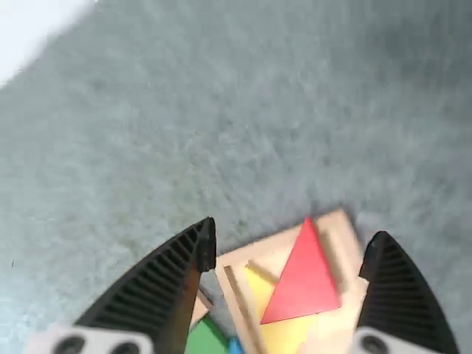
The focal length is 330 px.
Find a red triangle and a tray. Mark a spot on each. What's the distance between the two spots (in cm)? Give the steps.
Red triangle: pixel (302, 283), depth ≈ 27.5 cm
Tray: pixel (346, 222), depth ≈ 25.4 cm
Gap in the image plane ≈ 6.1 cm
Depth gap = 27.5 − 25.4 = 2.1 cm
Distance = √(gap in the image plane² + depth gap²) = √(6.1² + 2.1²) = 6.5 cm
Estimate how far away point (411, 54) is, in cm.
23.0
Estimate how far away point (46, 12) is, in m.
0.408
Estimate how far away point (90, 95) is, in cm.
38.4
